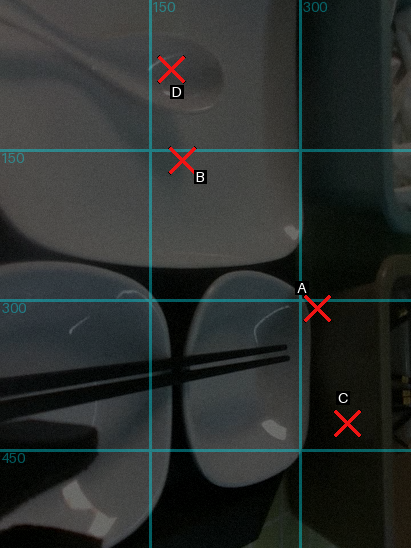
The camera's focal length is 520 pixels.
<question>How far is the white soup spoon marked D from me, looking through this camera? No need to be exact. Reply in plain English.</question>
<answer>Roughly 32 cm.</answer>
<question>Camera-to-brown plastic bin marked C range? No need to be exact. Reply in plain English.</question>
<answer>Roughly 34 cm.</answer>
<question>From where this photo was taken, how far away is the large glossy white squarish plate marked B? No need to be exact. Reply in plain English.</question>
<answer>It's roughly 32 cm from the lens.</answer>
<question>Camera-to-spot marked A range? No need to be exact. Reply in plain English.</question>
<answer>Around 37 cm.</answer>
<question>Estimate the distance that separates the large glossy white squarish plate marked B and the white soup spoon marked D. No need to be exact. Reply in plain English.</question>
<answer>approx 5 cm</answer>
